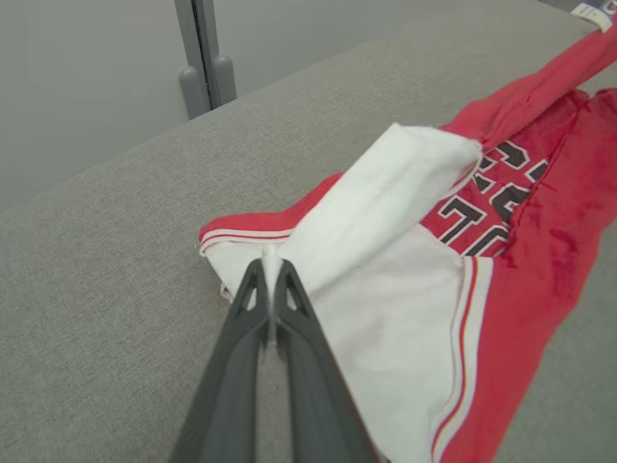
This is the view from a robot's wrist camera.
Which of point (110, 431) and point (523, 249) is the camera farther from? point (523, 249)
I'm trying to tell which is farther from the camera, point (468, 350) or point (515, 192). point (515, 192)
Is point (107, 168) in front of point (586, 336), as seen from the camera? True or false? false
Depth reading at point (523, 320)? 20.1 centimetres
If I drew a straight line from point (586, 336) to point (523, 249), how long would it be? 7.0 centimetres
